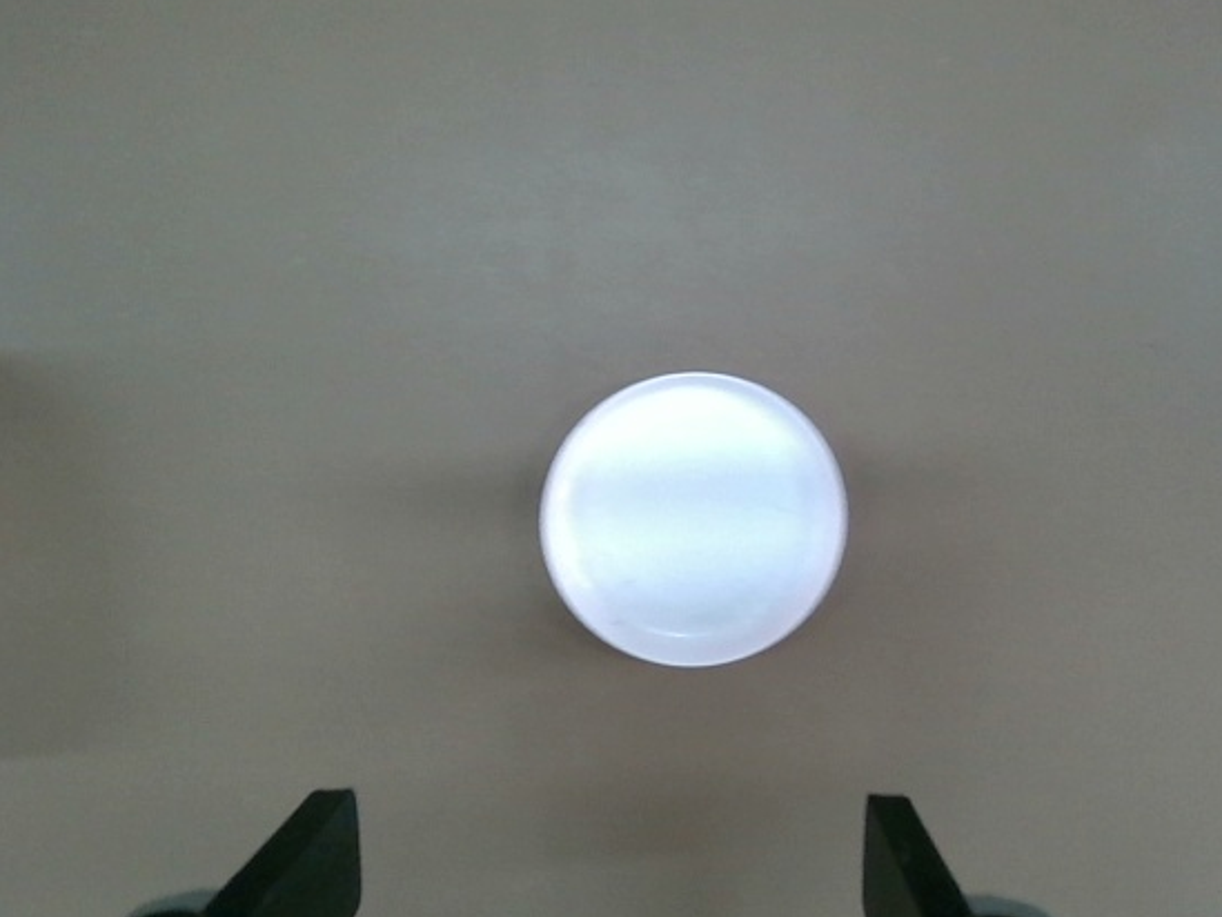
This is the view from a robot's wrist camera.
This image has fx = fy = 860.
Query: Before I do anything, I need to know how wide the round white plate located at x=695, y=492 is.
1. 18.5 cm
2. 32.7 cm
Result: 1
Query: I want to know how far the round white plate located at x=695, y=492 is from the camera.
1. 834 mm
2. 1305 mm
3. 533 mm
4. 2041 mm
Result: 3
